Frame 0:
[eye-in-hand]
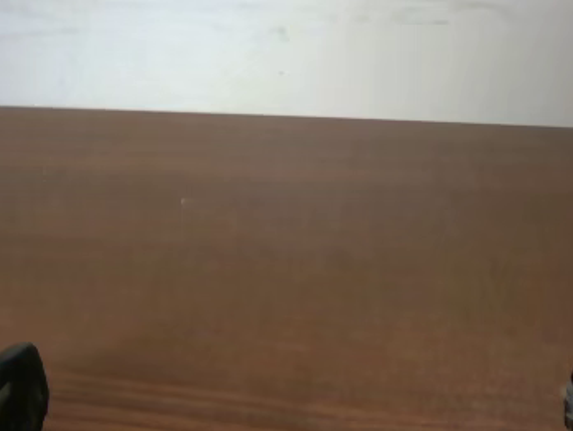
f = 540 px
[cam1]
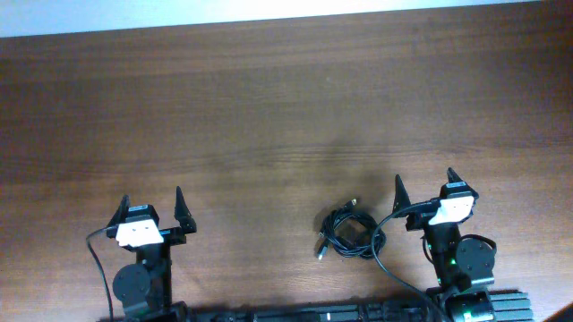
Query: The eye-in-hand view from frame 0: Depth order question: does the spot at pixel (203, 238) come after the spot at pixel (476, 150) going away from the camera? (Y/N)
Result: N
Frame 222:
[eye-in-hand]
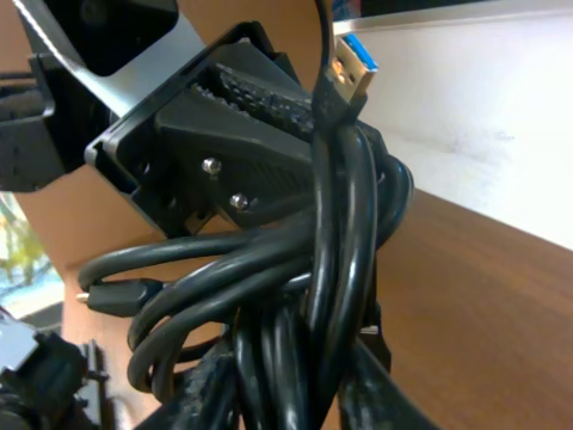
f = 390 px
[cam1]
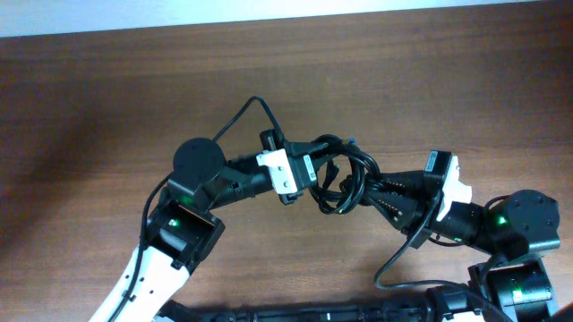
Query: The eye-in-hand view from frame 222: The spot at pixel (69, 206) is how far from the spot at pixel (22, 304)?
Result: Around 69.4 inches, point to point.
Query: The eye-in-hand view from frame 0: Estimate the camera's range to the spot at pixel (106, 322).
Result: I'd estimate 13.8 inches.
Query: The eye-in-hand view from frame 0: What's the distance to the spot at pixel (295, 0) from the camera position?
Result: Depth: 21.9 inches.
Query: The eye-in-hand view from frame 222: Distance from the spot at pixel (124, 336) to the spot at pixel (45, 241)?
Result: approx 15.3 inches
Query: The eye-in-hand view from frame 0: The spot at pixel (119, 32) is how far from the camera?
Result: The depth is 23.6 inches.
